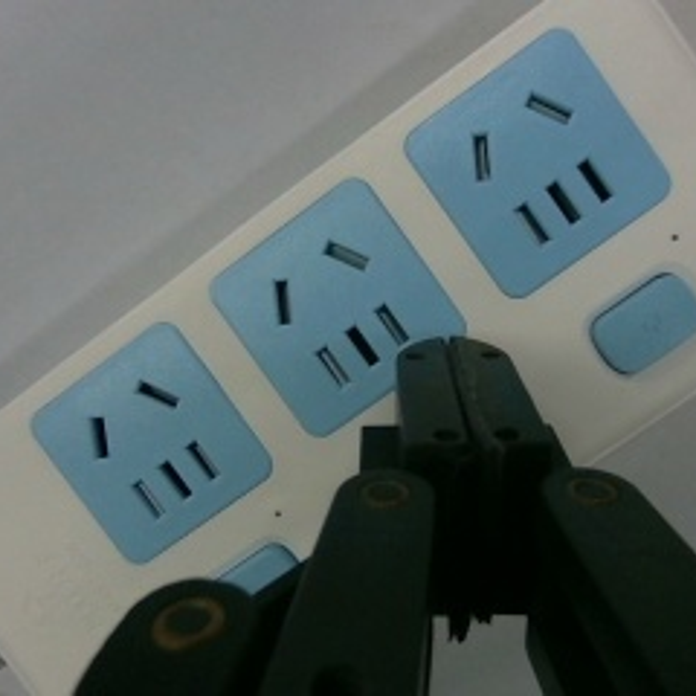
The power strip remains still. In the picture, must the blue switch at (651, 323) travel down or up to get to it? up
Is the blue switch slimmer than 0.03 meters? yes
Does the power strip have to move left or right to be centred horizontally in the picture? left
